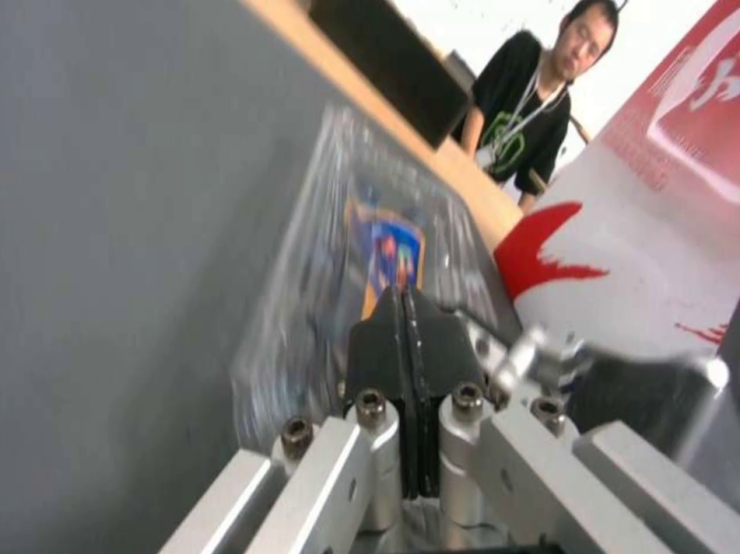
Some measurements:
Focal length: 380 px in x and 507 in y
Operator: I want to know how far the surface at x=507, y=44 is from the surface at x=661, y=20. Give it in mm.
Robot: Just about 1516 millimeters.
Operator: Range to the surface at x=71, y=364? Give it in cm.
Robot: Its depth is about 9.7 centimeters.
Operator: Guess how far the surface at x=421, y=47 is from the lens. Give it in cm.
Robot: About 49.0 centimeters from the camera.
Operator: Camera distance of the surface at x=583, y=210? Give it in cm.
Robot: It's roughly 35.0 centimeters from the lens.
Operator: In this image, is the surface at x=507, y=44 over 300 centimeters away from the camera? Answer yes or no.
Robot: No.
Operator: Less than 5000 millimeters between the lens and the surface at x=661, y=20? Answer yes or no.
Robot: Yes.
